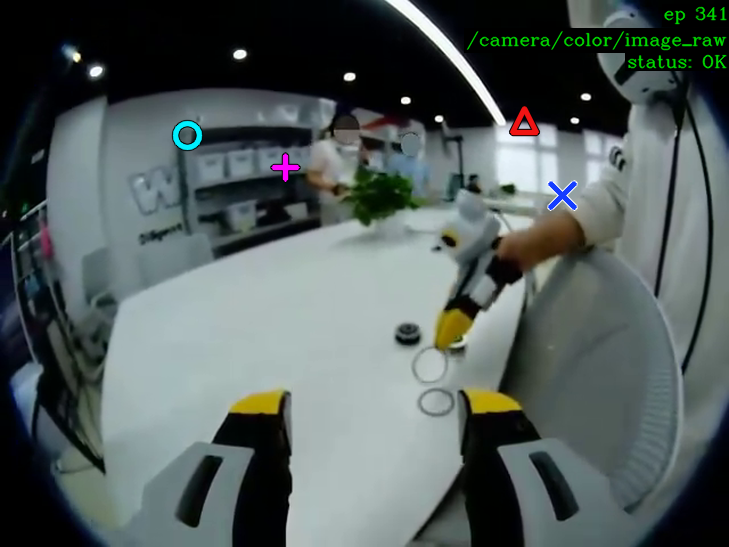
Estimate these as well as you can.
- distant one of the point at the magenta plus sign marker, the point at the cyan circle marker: the point at the magenta plus sign marker
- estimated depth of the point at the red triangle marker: 3.53 m
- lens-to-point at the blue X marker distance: 3.55 m
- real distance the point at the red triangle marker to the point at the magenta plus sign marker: 4.90 m
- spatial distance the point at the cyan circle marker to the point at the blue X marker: 5.89 m
